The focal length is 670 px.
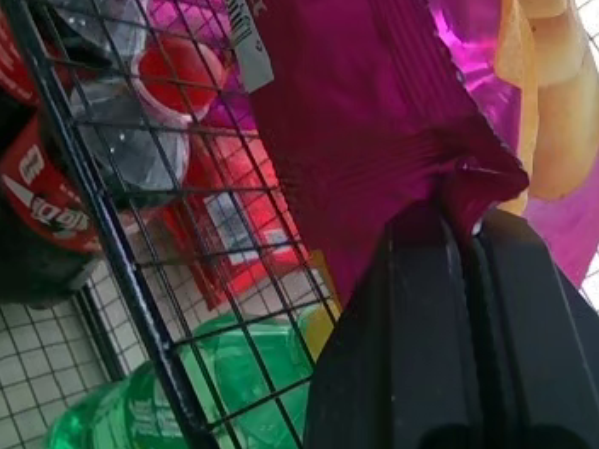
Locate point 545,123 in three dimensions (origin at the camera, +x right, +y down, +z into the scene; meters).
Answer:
(0.047, -0.019, 0.124)

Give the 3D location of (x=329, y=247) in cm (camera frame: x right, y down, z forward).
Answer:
(0.5, 0.4, 11.4)

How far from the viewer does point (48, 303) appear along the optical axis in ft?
1.179

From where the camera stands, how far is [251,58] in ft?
0.397

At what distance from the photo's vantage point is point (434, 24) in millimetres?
92

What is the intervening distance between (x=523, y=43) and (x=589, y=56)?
0.041m

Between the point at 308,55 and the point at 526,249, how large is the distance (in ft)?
0.159

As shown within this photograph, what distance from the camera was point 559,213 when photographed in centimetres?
13.1

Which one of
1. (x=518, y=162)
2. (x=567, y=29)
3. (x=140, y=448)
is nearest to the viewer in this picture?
(x=518, y=162)

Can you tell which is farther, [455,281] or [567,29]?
[567,29]

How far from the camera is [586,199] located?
13.5 centimetres

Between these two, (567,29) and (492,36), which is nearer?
(492,36)

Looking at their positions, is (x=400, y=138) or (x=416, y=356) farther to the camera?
(x=400, y=138)

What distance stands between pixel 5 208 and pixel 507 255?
0.270 meters

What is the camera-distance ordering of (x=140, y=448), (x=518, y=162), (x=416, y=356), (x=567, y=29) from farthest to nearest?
(x=140, y=448), (x=567, y=29), (x=518, y=162), (x=416, y=356)

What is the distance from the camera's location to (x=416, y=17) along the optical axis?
3.67 inches

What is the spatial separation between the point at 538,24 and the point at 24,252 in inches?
10.37

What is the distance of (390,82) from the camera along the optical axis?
0.316 ft

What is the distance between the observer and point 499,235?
3.22 inches

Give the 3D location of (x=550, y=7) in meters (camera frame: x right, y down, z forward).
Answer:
(0.048, -0.042, 0.123)

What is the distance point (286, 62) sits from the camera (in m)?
0.111

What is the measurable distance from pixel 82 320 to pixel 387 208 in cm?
30.7
